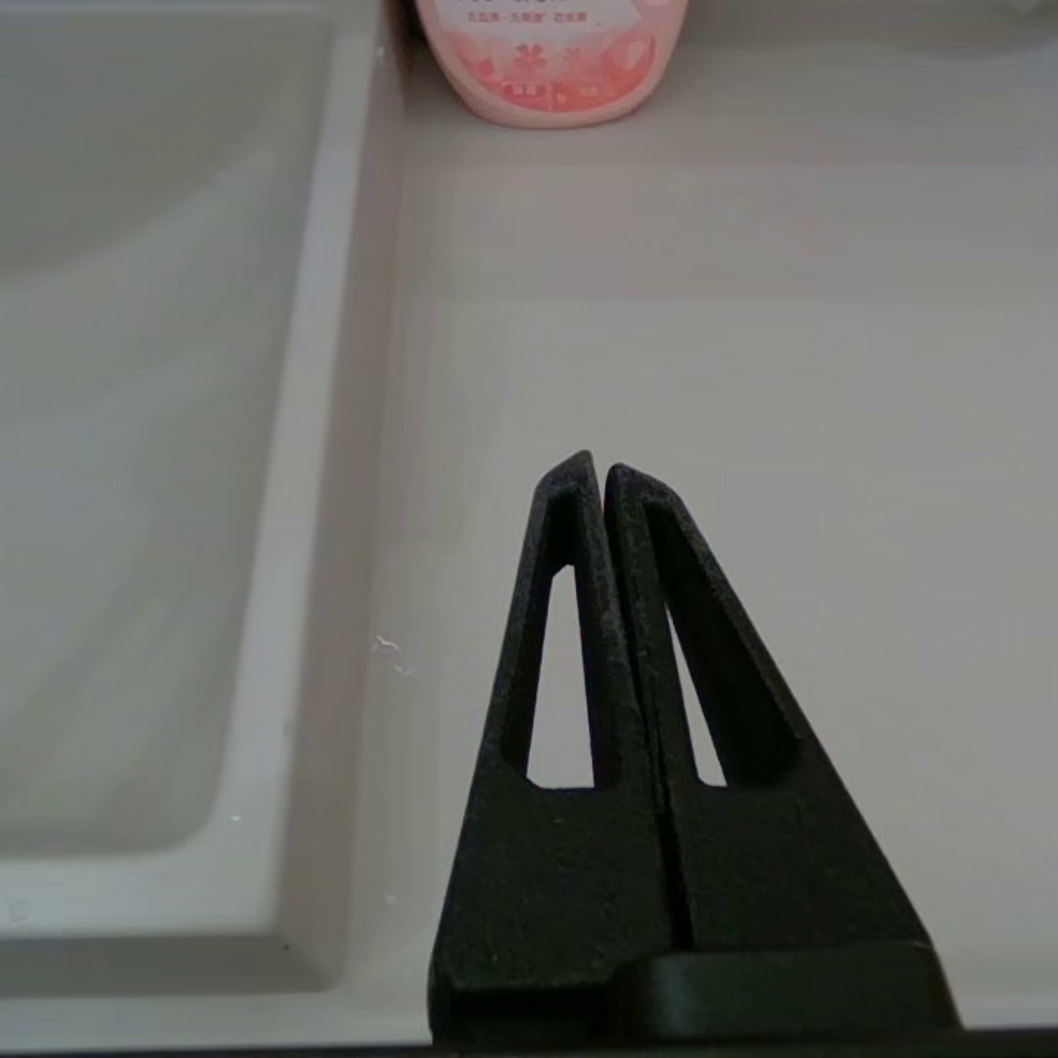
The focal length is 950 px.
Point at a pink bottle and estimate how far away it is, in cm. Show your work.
Position in the image: (553, 63)
Edges: (440, 63), (666, 63)
Size in pixels = 666 - 440 = 226 px
Real size ~ 9.1 cm
Depth = focal length * real size / size in pixels = 950 * 9.1 / 226 = 38.3 cm
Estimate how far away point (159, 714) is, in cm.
29.8
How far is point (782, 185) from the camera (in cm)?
38.4
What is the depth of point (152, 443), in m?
0.36
